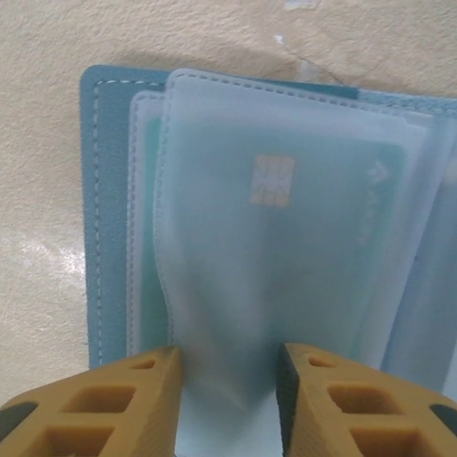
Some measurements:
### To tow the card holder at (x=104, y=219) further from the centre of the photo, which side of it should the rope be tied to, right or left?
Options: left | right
left

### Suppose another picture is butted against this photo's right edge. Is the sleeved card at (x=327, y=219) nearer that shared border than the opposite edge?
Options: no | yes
yes

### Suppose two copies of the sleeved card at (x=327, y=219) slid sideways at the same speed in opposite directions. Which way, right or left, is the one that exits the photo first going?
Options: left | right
right

